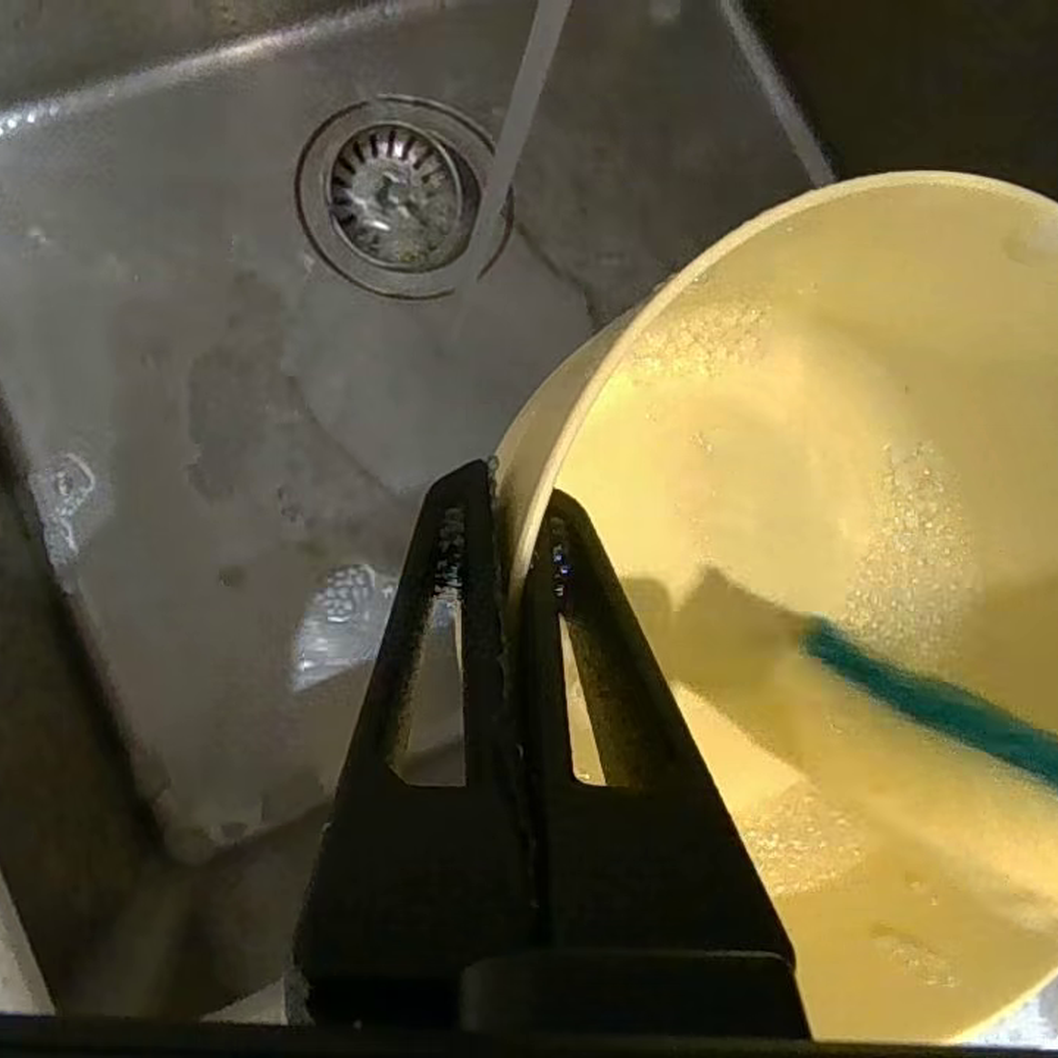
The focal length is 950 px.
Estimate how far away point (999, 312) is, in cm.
15.5
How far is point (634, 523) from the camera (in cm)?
17.0
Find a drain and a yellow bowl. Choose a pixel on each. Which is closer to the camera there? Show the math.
Drain: at (388, 196), depth: about 51.2 cm
Yellow bowl: at (891, 423), depth: about 17.7 cm
Depths: 17.7 < 51.2
Closer: yellow bowl
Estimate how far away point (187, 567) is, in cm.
45.8
